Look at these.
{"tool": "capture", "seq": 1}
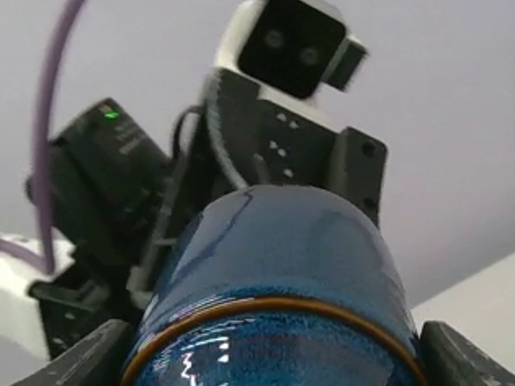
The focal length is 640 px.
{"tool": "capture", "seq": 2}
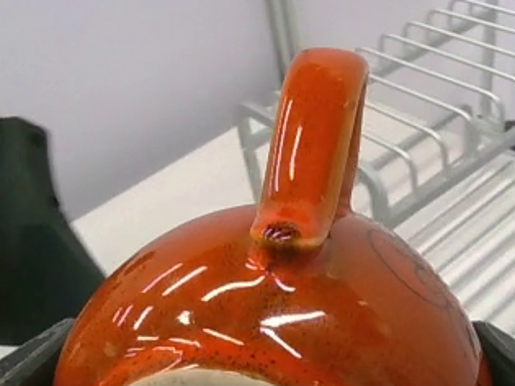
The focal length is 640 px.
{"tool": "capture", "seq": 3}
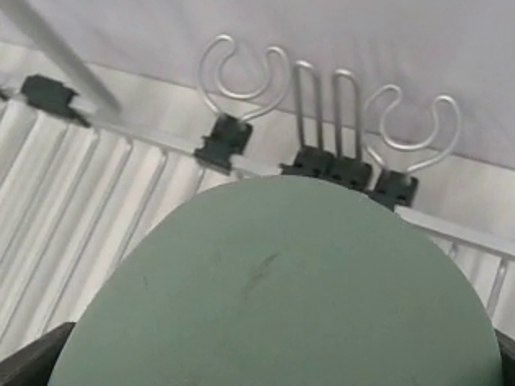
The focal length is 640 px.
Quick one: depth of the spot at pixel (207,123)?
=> 415 millimetres from the camera.
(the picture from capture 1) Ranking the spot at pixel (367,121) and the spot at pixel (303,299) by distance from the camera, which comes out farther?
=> The spot at pixel (367,121), it's more distant.
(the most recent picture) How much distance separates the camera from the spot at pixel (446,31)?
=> About 268 millimetres.
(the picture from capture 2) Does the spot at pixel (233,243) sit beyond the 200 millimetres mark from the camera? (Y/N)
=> N
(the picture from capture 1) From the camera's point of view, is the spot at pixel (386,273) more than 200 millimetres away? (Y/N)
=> N
